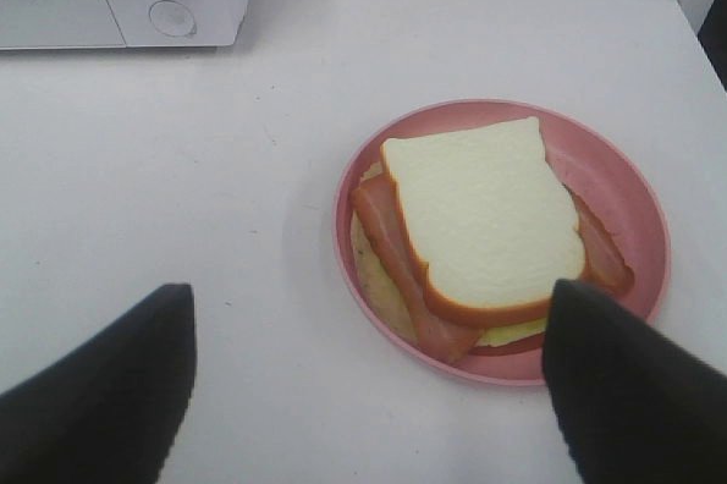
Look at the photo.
<question>Could you tell me how far to the left or right the sandwich at (483, 218) is from the fingers? (in mm) Number only. Use signs: + is right.</question>
<answer>+72</answer>
<question>fingertips to the sandwich at (483, 218), forward component along the tool axis only? (in mm) Number only.</question>
<answer>225</answer>
